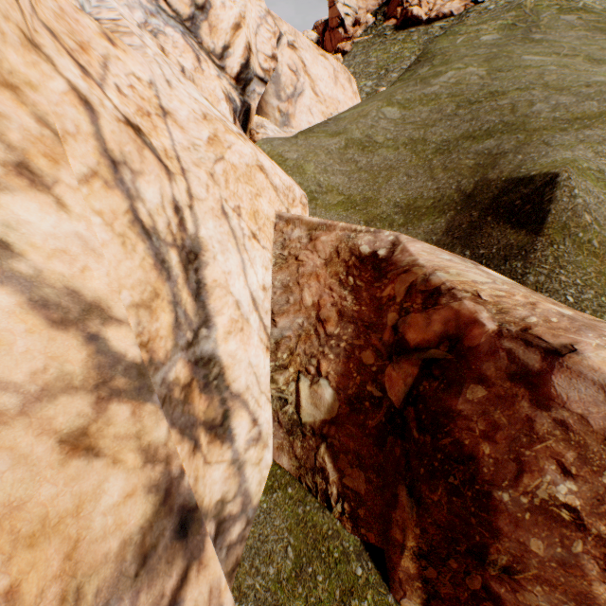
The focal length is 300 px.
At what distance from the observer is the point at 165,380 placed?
147 inches

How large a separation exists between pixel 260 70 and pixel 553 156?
457 inches

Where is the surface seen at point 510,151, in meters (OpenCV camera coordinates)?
(5.43, -3.97, 7.91)

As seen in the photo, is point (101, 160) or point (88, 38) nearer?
point (101, 160)

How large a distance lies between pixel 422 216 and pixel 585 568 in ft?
23.3

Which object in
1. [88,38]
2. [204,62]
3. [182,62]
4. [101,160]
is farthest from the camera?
[204,62]

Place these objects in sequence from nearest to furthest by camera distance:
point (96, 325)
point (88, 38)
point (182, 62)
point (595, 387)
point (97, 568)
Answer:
point (97, 568) < point (96, 325) < point (595, 387) < point (88, 38) < point (182, 62)

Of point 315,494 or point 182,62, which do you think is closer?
point 315,494

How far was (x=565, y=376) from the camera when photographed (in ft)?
9.89

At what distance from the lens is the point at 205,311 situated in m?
4.88

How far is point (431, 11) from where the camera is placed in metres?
44.9

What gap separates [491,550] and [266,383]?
3832 millimetres

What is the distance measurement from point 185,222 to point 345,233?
3475 mm

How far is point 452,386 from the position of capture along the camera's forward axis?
363cm

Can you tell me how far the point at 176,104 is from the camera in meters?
5.95

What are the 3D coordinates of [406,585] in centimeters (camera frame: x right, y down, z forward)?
(120, 326, 349)

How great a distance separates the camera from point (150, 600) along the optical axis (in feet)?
6.72

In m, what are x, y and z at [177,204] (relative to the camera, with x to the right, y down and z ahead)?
(-1.95, -1.53, 4.72)

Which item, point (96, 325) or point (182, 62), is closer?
point (96, 325)

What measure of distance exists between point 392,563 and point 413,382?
219 centimetres

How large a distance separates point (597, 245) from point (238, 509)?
701cm

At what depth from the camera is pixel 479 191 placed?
7348 mm

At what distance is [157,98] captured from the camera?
5.46 metres
